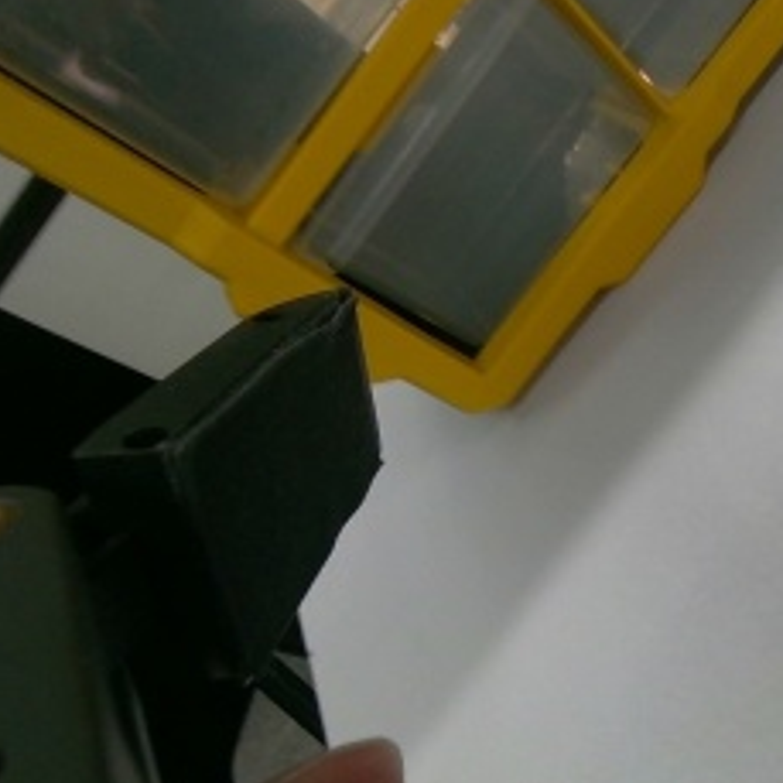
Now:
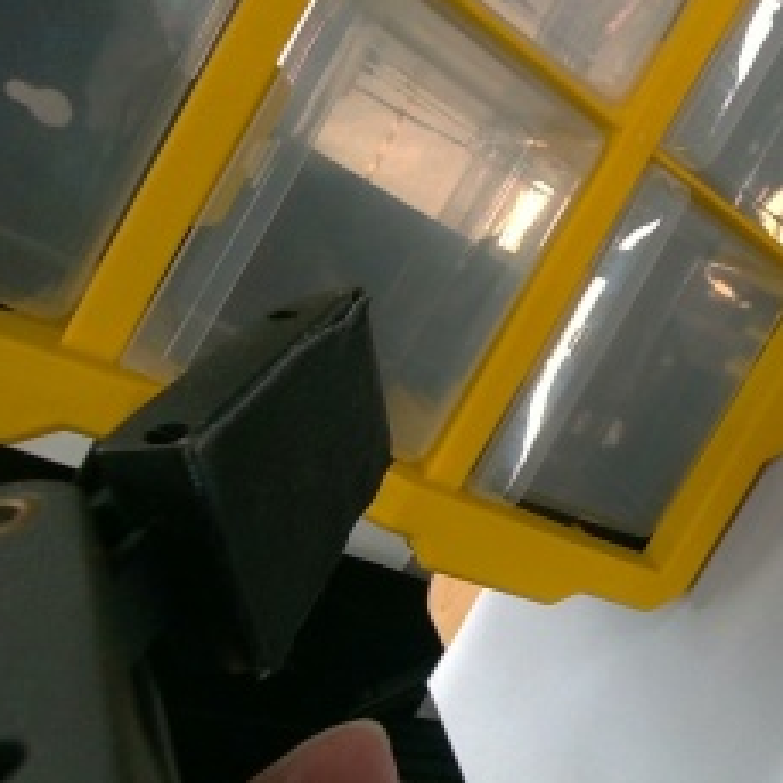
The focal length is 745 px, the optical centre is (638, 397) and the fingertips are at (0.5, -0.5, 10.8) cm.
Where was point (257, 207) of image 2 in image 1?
out of view
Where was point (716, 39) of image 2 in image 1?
out of view
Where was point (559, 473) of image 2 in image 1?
[388, 259]
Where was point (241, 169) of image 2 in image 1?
out of view
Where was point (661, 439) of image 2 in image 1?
[497, 252]
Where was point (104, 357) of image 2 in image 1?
out of view
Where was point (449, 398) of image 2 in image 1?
[276, 153]
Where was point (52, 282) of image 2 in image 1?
out of view
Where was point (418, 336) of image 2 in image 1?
[250, 75]
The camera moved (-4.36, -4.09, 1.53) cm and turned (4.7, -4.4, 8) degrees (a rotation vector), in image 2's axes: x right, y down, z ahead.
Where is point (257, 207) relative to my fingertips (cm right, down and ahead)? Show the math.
Same point in image 1: out of view, so can't triangulate
Estimated depth: about 18.2 cm
Right of the camera = (x - centre x) * depth / focal length = (257 - 638) * 18.2 / 745 = -9.3 cm
Down from the camera = (y - centre y) * depth / focal length = (207 - 397) * 18.2 / 745 = -4.6 cm
Offset = (right, down, depth) - fingertips = (-9.3, -4.6, 18.2) - (0.5, -0.5, 10.8) = (-9.8, -4.1, 7.4) cm
Is that point where the fingertips would close? no
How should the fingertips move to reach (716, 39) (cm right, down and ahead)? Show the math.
Same point in image 1: out of view, so can't triangulate
Estimated depth: about 22.0 cm
Right of the camera = (x - centre x) * depth / focal length = (716 - 638) * 22.0 / 745 = 2.3 cm
Down from the camera = (y - centre y) * depth / focal length = (39 - 397) * 22.0 / 745 = -10.6 cm
Offset = (right, down, depth) - fingertips = (2.3, -10.6, 22.0) - (0.5, -0.5, 10.8) = (1.8, -10.1, 11.2) cm
Is that point where the fingertips would close? no
